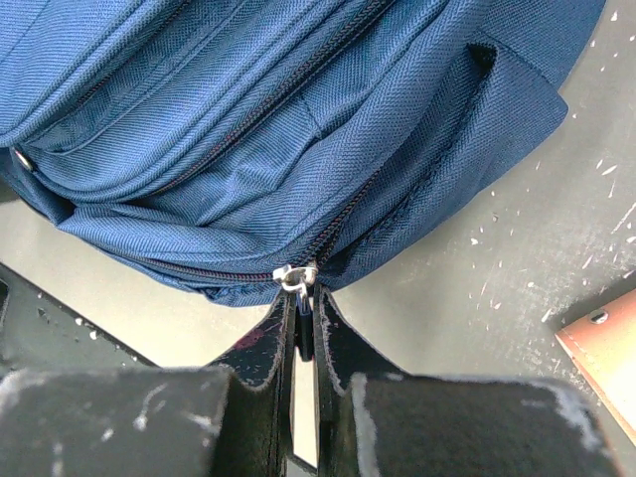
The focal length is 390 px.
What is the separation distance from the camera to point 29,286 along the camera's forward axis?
285 mm

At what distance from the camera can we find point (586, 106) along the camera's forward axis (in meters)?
0.155

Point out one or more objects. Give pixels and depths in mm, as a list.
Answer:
- bag (258, 119): 128 mm

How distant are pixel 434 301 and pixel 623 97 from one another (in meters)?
0.110

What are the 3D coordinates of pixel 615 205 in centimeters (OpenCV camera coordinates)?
(11.7, -1.4, 15.1)

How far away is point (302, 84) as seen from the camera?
0.124m

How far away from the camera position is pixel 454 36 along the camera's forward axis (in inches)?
4.41

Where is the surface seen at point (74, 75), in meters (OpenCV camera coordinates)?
(-0.082, -0.056, 0.129)

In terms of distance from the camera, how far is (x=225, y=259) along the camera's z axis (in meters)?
0.129

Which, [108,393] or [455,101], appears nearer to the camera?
[108,393]

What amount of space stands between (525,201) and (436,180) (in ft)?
0.172

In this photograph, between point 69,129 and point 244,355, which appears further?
point 69,129

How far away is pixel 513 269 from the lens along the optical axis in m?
0.164

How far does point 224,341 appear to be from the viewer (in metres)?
0.219

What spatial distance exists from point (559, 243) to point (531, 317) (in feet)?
0.106

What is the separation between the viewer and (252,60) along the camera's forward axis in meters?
0.117

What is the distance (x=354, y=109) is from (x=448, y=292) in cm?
9.5

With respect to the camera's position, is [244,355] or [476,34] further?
[476,34]
